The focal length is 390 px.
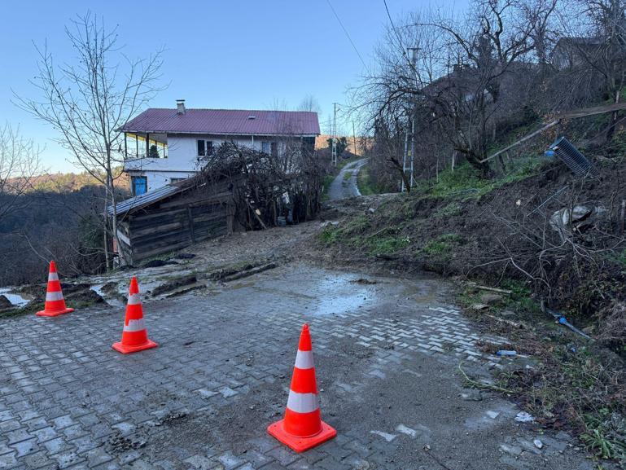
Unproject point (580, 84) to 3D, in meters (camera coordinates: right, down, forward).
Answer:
(7.08, -3.98, 10.39)

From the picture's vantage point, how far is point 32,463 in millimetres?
2450

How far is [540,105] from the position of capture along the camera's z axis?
1330cm

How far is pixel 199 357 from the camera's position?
4112mm

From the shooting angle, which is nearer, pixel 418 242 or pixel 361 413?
pixel 361 413

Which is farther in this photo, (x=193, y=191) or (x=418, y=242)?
(x=193, y=191)

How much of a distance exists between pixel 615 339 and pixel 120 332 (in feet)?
18.7

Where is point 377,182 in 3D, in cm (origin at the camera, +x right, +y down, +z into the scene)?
(491, -398, 2997)

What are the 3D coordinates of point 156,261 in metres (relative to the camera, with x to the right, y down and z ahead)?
(-4.35, 0.75, 10.93)

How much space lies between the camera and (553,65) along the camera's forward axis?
12944mm

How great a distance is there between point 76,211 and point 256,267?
13143 millimetres

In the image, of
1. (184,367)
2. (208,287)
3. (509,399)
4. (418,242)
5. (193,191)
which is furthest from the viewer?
(193,191)

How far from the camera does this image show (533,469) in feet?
7.82

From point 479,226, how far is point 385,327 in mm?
4322

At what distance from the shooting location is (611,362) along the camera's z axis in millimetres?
3769

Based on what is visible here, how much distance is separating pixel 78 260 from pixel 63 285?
38.7 ft

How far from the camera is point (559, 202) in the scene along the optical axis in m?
6.69

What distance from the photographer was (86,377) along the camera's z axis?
12.1 feet

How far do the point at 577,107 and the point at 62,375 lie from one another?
12.9 meters

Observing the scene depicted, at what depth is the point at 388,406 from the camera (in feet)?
10.3

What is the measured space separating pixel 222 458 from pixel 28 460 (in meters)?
1.22

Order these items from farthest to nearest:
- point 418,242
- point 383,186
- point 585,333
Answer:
point 383,186 > point 418,242 > point 585,333
